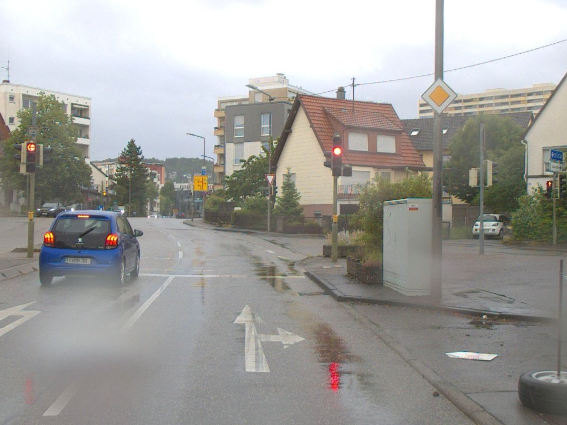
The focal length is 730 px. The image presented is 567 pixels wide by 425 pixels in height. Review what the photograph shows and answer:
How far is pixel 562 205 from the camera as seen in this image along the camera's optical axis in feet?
119

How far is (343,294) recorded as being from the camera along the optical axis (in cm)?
1252

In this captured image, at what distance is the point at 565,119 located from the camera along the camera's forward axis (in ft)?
128

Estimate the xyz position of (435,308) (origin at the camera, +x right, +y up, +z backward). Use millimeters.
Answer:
(2272, -1380, -11097)

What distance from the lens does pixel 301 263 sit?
20.9m

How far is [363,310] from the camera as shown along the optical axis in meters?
11.1

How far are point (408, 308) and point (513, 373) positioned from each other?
4442 mm

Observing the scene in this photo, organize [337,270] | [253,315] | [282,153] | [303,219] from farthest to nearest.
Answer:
[282,153] → [303,219] → [337,270] → [253,315]

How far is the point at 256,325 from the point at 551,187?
29.6m

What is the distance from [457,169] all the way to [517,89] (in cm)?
4588

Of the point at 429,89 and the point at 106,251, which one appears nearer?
the point at 429,89

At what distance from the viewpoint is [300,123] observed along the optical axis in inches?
2039

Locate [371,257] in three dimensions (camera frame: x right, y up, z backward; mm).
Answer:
(1720, -831, -14456)

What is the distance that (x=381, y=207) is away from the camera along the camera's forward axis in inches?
574

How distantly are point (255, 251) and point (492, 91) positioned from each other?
52.0 feet

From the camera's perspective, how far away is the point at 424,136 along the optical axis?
238 ft

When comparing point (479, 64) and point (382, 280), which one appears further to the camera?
point (382, 280)

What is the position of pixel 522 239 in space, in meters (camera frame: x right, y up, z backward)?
(11.86, -1.27, -36.96)

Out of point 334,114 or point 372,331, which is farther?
point 334,114

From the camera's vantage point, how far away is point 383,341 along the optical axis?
340 inches

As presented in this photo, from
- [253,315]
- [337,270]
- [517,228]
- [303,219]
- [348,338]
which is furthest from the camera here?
[303,219]

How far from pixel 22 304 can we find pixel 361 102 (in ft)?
147

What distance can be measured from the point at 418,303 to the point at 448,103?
3040 mm
